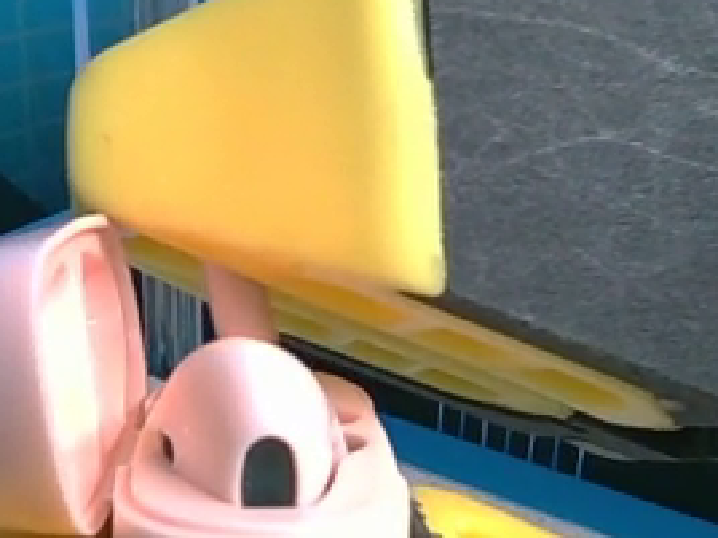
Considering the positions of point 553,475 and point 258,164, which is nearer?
point 258,164

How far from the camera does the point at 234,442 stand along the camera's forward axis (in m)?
0.07

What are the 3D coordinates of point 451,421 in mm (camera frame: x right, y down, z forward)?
(69, 116, 831)

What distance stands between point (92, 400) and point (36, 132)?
72.2cm

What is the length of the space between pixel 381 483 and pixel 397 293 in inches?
0.72

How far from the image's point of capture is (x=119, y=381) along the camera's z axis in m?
0.08

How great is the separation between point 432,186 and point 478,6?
16mm

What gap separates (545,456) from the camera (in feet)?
2.62

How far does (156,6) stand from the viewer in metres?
0.81

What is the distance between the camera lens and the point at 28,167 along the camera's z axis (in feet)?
2.47

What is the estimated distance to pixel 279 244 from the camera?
0.09m

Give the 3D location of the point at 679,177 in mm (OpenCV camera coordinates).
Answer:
(27, -8, 91)

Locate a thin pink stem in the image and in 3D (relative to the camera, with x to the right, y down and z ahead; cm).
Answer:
(242, 303), at (-1.1, 0.3, 10.0)

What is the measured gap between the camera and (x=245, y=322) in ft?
0.33

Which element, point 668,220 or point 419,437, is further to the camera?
point 419,437

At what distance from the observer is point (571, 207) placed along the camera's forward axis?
0.290 ft
